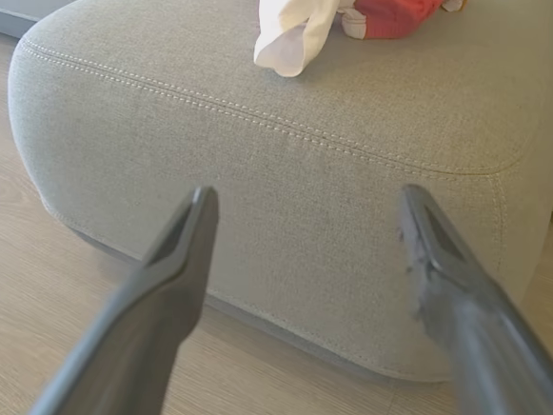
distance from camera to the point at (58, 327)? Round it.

around 63 centimetres

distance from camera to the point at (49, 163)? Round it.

around 53 centimetres

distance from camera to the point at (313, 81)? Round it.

around 37 centimetres

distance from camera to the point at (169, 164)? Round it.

around 43 centimetres

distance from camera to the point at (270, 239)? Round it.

around 41 centimetres

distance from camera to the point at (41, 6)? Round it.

around 100 centimetres

